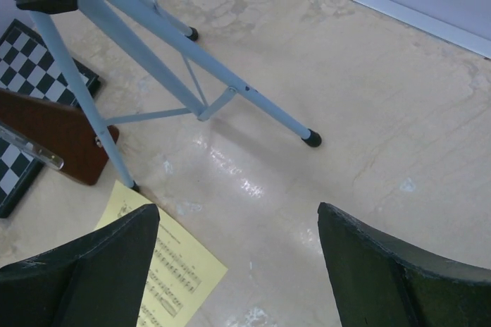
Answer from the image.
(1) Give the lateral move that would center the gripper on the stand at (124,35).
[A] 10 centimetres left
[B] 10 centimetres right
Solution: [A] 10 centimetres left
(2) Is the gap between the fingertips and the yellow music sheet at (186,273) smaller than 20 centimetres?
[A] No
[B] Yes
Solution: [A] No
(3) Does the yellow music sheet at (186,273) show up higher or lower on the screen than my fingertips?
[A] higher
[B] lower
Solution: [B] lower
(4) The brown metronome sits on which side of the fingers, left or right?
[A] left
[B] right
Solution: [A] left
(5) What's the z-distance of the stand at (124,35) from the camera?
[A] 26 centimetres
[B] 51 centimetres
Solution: [A] 26 centimetres
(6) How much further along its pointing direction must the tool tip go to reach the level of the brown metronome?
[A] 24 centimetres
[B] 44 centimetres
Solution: [A] 24 centimetres
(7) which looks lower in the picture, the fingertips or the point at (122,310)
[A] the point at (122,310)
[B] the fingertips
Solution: [A] the point at (122,310)
